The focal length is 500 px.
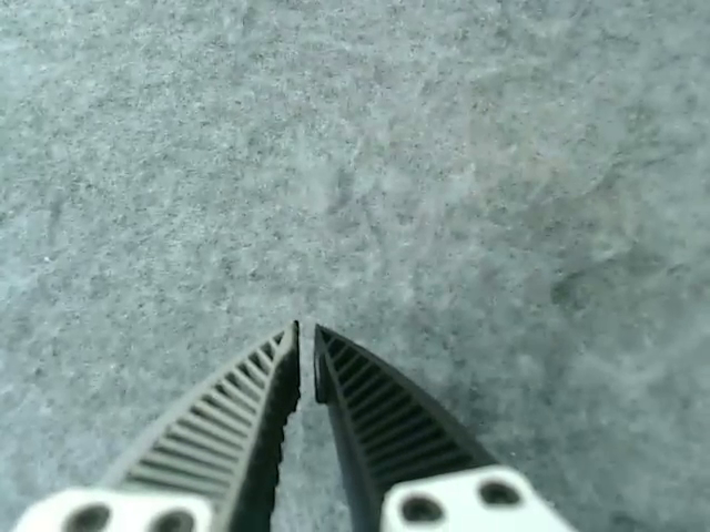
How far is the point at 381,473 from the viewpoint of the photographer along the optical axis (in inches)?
3.35

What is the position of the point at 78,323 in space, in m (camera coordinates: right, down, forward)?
(-0.101, 0.019, 0.184)

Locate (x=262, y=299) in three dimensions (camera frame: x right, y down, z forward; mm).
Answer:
(-33, 10, 178)

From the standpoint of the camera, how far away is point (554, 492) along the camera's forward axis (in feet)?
0.490

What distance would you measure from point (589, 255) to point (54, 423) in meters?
0.192

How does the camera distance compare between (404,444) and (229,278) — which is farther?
(229,278)

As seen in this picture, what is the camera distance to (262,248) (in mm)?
183

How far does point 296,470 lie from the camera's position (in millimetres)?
163

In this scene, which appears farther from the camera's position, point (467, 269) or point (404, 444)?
point (467, 269)

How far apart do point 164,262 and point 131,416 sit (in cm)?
5.5

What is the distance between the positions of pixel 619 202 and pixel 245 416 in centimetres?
14.5

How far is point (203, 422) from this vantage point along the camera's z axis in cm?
9.4

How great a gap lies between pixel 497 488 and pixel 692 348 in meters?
0.112

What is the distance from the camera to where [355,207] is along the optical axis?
18.1 cm

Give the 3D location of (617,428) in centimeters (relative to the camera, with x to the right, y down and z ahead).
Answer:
(7.9, 4.8, 15.2)

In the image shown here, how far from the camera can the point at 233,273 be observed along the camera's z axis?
0.182 meters

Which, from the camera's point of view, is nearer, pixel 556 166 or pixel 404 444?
pixel 404 444

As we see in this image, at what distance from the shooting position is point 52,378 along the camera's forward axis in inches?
7.05

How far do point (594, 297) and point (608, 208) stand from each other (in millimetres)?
32

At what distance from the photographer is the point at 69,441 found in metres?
0.172
